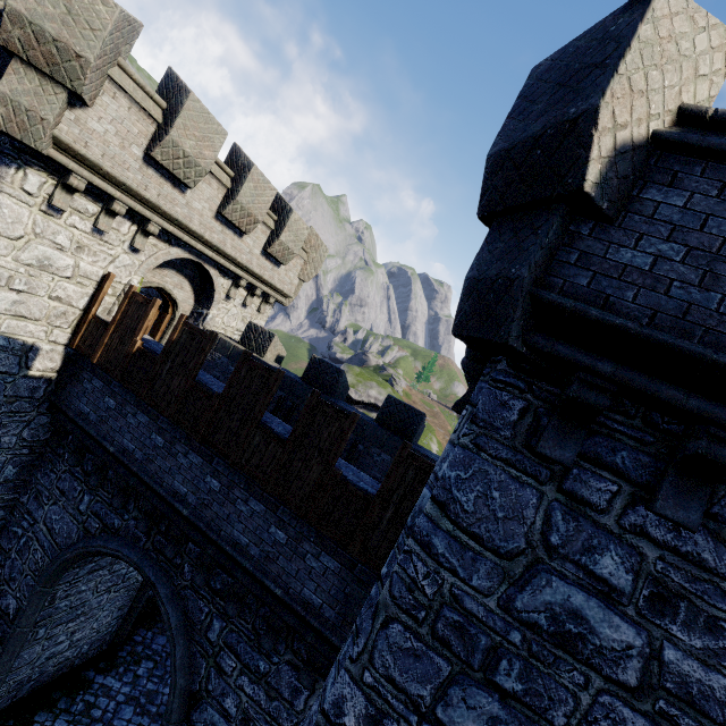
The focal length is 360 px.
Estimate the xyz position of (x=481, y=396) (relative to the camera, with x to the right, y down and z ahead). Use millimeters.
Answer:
(1291, 364, 3953)

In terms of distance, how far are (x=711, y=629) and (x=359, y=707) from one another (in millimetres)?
3275

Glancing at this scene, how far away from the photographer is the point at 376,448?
1059cm

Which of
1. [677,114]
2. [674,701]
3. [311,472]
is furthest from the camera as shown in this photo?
[311,472]

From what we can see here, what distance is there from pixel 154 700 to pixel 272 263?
15.8 metres

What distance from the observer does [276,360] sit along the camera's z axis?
13.7 m

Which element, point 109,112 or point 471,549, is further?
point 109,112

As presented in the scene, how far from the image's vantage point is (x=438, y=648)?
141 inches

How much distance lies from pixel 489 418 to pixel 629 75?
10.5ft

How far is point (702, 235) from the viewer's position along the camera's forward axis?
3.05 meters

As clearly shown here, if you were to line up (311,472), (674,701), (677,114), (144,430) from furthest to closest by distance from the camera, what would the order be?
(144,430), (311,472), (677,114), (674,701)

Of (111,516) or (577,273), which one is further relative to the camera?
(111,516)

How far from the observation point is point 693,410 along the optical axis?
2.93 m

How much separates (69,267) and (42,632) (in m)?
10.1

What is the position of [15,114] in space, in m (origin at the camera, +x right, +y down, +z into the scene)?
(-6.60, -4.72, 6.89)

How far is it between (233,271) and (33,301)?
568cm

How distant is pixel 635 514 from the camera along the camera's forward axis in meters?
3.27

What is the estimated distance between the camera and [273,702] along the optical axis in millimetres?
7188

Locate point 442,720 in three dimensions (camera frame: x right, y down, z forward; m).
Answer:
(0.76, 3.41, 3.46)

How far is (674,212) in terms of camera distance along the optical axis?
314 cm

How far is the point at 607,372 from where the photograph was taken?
3.15 metres

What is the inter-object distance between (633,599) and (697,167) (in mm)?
3798
